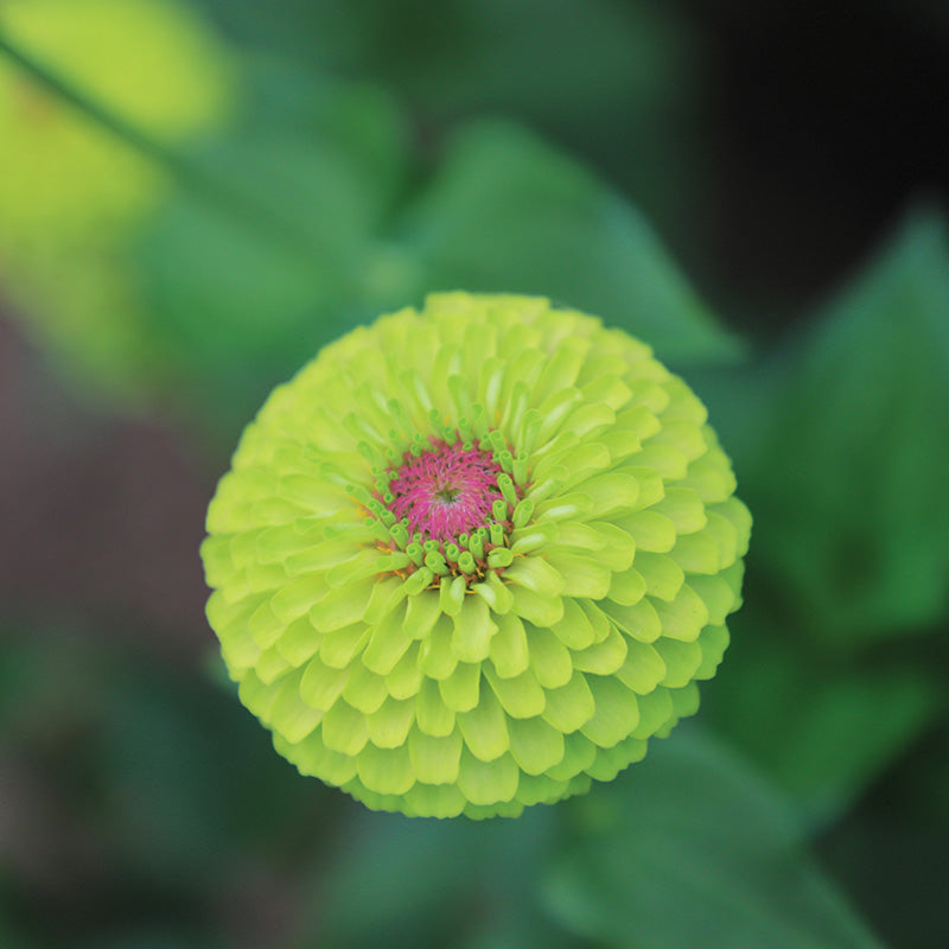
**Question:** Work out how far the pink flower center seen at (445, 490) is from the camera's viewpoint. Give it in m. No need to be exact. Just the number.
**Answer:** 0.19

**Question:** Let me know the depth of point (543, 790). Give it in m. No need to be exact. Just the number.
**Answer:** 0.18

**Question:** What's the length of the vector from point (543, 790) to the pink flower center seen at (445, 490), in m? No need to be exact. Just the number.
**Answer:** 0.04

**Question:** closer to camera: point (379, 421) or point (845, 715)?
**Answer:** point (379, 421)

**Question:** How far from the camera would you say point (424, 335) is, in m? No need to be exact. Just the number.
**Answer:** 0.20

